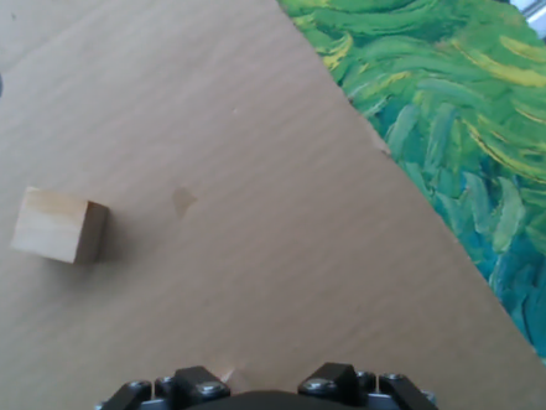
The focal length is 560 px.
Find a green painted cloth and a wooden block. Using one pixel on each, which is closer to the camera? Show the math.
Green painted cloth: at (540, 190), depth: about 29.8 cm
Wooden block: at (60, 221), depth: about 26.1 cm
Comparison: 26.1 < 29.8
Answer: wooden block
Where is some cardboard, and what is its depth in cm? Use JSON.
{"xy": [172, 110], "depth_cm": 29.7}
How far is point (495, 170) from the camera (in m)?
0.30
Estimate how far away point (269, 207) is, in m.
0.29
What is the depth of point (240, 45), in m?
0.30
